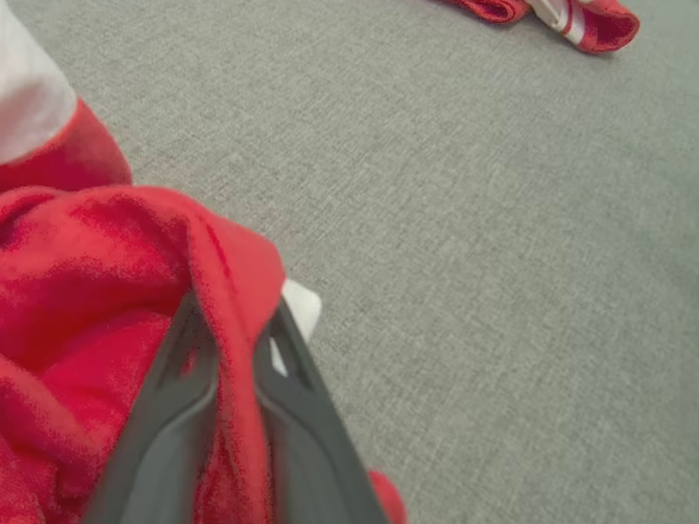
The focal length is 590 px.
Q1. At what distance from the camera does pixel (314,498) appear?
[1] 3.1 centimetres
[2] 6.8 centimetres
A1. [2]

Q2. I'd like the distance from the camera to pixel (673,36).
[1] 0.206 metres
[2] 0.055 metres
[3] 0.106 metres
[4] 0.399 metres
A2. [4]

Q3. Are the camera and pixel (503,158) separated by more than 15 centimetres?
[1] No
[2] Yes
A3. [2]

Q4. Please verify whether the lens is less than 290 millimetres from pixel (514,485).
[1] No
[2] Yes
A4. [2]

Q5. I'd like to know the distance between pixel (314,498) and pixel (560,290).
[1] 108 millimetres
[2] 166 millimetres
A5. [2]

